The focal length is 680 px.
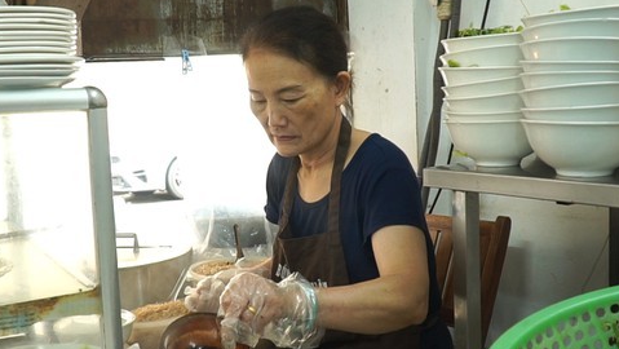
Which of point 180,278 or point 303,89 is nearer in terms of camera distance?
point 303,89

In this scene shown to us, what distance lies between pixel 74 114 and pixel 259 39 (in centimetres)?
56

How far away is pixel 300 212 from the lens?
76.4 inches

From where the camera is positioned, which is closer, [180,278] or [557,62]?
[557,62]

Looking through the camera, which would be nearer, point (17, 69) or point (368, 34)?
point (17, 69)

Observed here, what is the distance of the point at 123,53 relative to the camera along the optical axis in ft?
8.80

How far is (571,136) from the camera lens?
128 cm

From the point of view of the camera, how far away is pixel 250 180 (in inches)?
121

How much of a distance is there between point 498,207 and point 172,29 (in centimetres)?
146

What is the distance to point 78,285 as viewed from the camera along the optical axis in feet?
4.66

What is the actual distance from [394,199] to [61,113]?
2.61 feet

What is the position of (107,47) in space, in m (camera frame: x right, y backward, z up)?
(-0.80, -2.65, 0.50)

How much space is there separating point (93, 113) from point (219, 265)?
4.05ft

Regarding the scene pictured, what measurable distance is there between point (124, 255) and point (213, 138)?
2.36 feet

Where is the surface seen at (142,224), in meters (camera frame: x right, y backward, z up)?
(-0.79, -3.18, -0.24)

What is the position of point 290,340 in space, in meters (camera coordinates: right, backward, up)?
(-0.04, -1.51, -0.37)

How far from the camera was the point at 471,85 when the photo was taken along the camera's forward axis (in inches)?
59.1

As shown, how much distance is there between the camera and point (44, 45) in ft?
4.36

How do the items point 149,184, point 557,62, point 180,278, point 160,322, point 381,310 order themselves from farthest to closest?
point 149,184, point 180,278, point 160,322, point 381,310, point 557,62

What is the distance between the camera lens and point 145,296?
2.46m

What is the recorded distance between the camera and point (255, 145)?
3.10 metres

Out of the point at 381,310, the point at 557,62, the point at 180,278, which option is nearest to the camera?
the point at 557,62

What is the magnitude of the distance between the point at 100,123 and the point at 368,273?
30.9 inches
